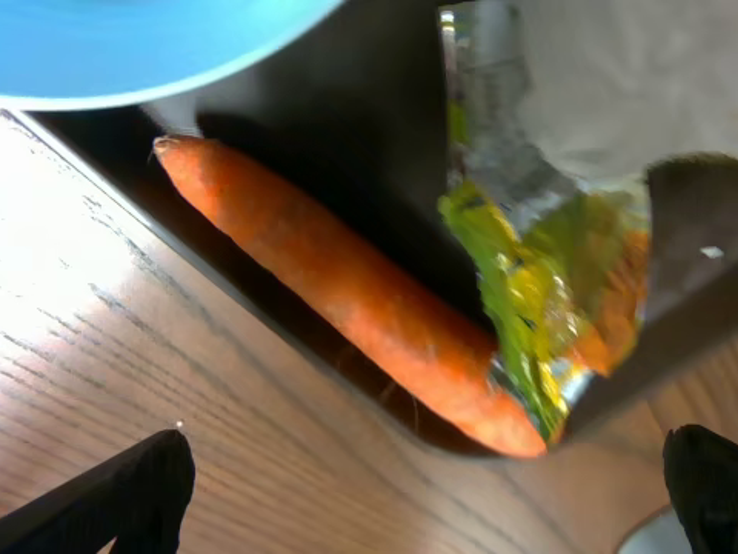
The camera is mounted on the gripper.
As seen in the photo, from the gripper the light-blue bowl seen at (31, 54) is off to the left.
The horizontal direction the light-blue bowl seen at (31, 54) must move in the image to reach the orange carrot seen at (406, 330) is right.
The orange carrot is the target; the vertical direction the light-blue bowl seen at (31, 54) needs to travel in the image is down.
the depth move for the light-blue bowl seen at (31, 54) to reach the orange carrot, relative to the camera, is farther
